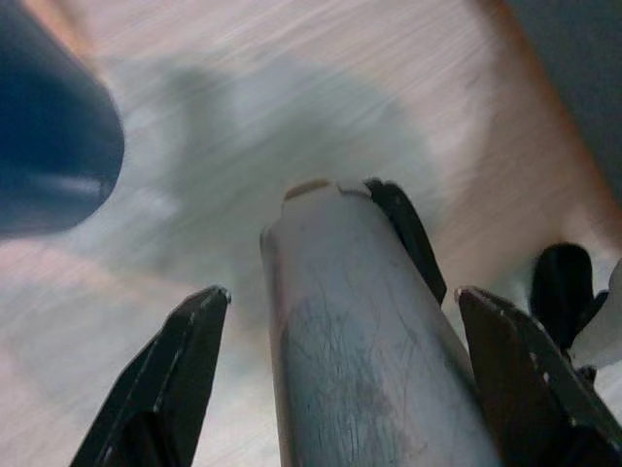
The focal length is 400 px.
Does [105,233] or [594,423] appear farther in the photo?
[105,233]

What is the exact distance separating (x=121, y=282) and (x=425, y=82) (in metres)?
0.446

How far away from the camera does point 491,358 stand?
89 mm

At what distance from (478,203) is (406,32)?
0.231 meters

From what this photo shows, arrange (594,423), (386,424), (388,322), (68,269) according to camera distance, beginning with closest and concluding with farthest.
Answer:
1. (594,423)
2. (386,424)
3. (388,322)
4. (68,269)

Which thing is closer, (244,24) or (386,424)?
(386,424)

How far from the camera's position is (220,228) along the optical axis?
0.487 metres

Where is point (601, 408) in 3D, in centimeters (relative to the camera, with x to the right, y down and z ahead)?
(4.8, 3.0, 6.6)

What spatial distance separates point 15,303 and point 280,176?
0.345 meters

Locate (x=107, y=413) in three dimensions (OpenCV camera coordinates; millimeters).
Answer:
(-35, 31, 67)

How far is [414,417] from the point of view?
3.65 inches

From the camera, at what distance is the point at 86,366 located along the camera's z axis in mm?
476

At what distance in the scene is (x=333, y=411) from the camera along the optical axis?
0.099 metres

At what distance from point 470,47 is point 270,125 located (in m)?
0.271

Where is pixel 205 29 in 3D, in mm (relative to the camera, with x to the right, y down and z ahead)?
(-126, -237, 468)

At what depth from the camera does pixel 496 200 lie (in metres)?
0.506

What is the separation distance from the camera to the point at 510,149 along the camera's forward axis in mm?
507

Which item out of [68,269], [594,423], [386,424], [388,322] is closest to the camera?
[594,423]

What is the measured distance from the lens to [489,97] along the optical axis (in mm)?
503

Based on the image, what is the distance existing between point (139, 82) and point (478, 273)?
479 millimetres

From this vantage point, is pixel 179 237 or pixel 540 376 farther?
pixel 179 237

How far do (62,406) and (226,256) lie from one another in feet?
0.872

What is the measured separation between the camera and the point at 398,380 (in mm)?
102
